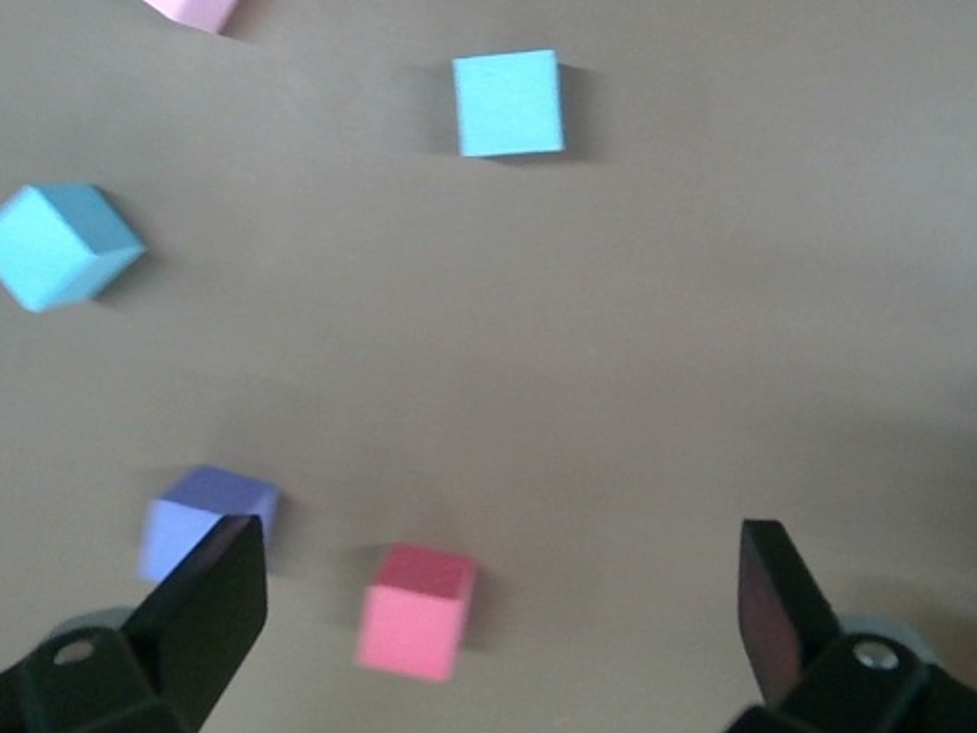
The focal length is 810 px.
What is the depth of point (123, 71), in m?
0.563
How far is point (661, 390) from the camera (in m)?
0.569
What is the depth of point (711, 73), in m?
0.540
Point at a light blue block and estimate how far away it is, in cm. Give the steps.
Location: (57, 242)
Opposite edges: (6, 288), (106, 200)
Size in the image = sqrt((106 - 6)^2 + (288 - 200)^2) = 133 px
Actual size: about 8.5 cm
Distance from the camera = focal length * actual size / size in the image = 810 * 8.5 / 133 = 51.8 cm
